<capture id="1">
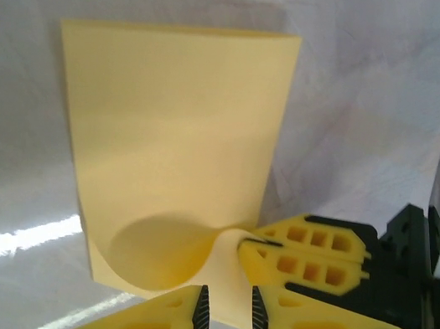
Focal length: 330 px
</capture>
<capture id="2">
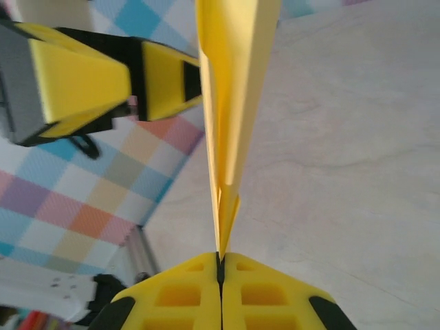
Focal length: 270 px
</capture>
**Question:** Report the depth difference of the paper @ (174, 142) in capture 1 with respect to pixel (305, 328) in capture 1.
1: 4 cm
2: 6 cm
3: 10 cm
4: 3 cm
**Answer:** 2

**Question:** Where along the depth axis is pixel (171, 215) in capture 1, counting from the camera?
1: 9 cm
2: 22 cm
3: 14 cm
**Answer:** 3

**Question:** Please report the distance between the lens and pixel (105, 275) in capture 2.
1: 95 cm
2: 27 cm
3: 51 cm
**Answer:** 3

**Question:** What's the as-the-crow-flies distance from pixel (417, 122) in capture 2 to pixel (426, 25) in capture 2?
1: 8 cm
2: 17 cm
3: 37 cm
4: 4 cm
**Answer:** 2

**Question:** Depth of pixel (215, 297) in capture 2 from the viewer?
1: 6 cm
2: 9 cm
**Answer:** 1

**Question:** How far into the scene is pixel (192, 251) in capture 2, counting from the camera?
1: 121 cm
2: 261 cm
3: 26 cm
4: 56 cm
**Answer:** 4

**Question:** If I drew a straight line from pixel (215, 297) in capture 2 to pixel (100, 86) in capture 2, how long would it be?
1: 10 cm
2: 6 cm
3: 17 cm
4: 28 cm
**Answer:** 1

